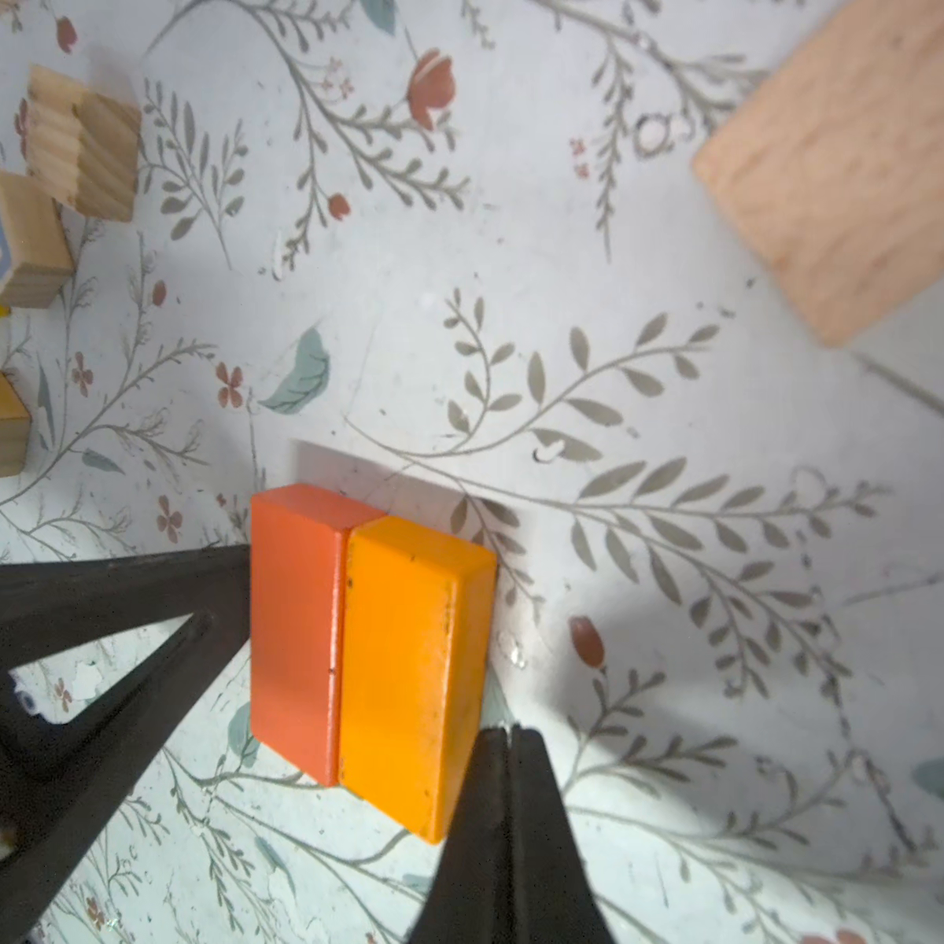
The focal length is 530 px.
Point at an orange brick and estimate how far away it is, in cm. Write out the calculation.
Pixel: (418, 595)
Edges: (393, 819), (425, 528)
Size in the image = sqrt((425 - 393)**2 + (819 - 528)**2) = 293 px
Actual size ~ 5.9 cm
Depth = focal length * actual size / size in the image = 530 * 5.9 / 293 = 10.7 cm
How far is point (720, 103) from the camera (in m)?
0.077
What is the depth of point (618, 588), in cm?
9.5
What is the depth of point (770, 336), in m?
0.078
